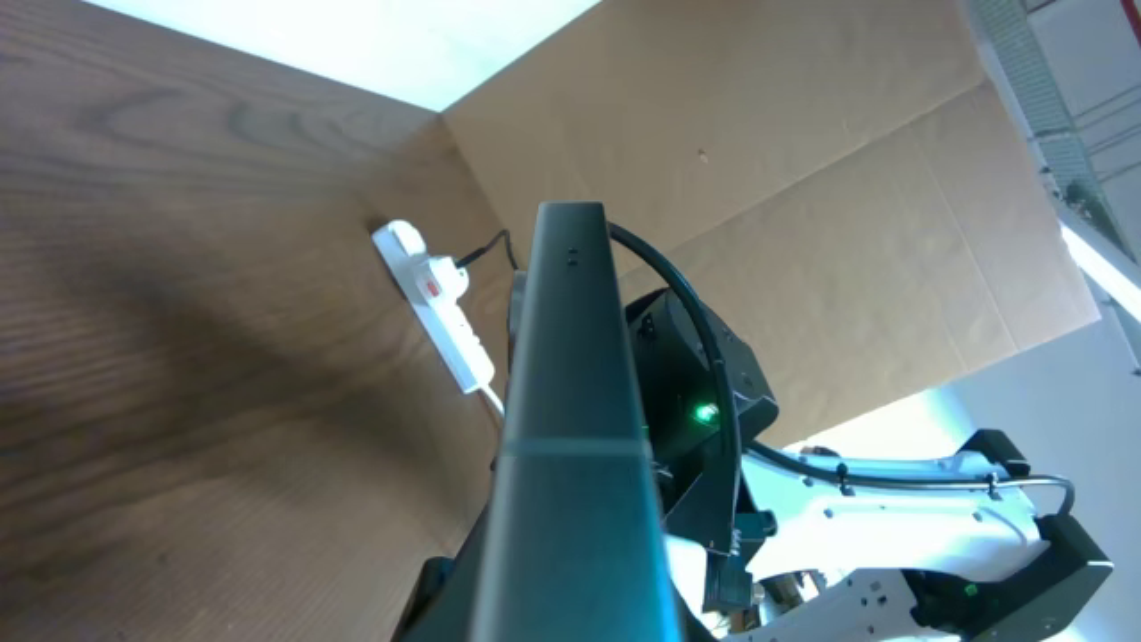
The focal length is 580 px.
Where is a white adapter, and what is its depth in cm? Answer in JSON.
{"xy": [430, 277], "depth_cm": 62.2}
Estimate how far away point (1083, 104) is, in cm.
256.7
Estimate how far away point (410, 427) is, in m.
0.541
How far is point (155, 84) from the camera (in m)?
0.453
